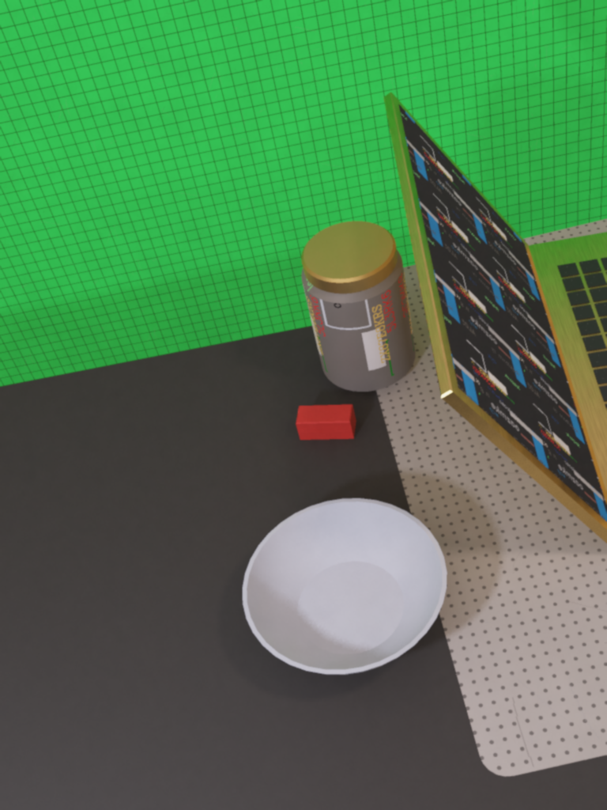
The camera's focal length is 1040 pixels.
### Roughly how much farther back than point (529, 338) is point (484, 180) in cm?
49.1 centimeters

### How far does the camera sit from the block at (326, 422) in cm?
83.7 centimeters

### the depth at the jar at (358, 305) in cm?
80.3 centimeters

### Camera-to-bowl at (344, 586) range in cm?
74.7 centimeters

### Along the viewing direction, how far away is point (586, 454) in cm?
75.7 centimeters

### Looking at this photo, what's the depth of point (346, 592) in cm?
74.4 centimeters

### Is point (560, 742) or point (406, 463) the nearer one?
Point (560, 742)

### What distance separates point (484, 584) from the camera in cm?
73.2 centimeters

